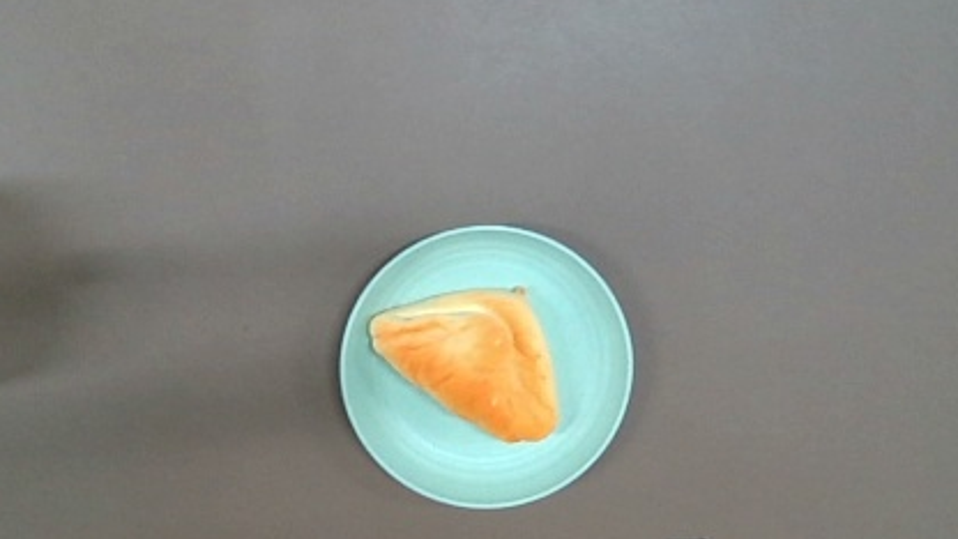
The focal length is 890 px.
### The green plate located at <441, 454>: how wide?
20.0 cm.

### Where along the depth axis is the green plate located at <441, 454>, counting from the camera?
62.5 cm.

